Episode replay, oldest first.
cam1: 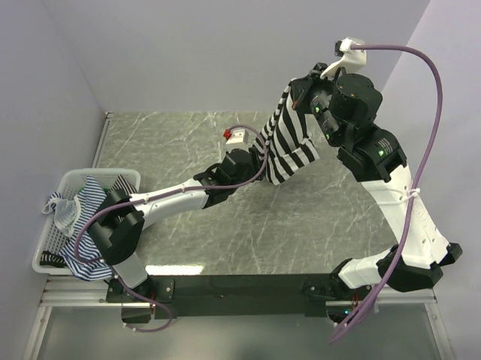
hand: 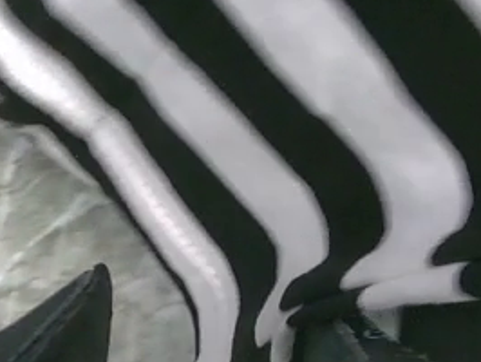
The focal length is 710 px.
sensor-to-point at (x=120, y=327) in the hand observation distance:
11.7 in.
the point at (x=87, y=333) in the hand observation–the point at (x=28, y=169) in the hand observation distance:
7.2 in.
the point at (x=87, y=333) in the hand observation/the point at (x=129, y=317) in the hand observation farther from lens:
The point at (x=129, y=317) in the hand observation.
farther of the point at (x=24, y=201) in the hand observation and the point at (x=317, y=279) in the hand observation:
The point at (x=24, y=201) in the hand observation.
